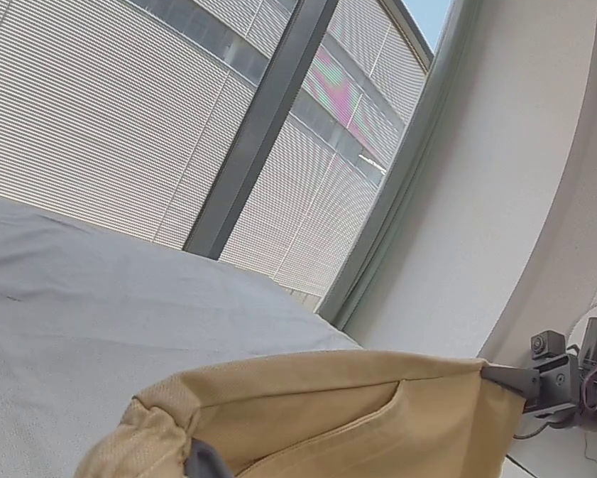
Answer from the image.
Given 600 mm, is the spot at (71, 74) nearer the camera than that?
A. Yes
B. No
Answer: B. No
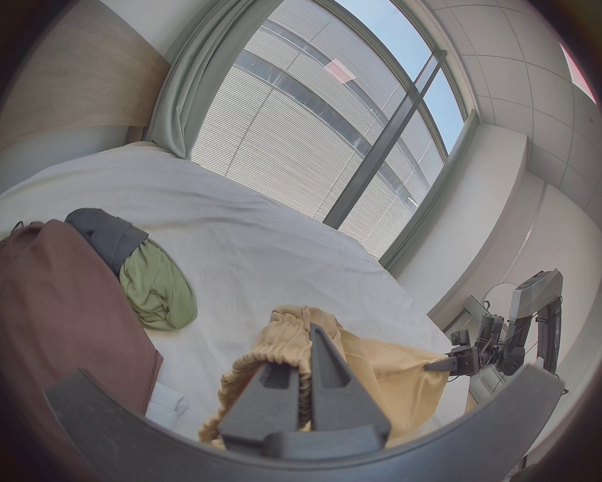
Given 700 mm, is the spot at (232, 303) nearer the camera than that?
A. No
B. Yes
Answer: B. Yes
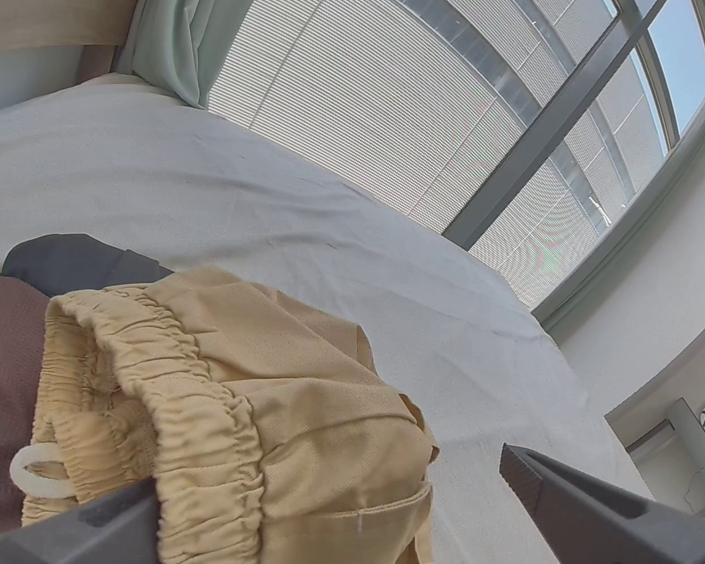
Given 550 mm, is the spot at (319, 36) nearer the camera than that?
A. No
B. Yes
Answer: A. No
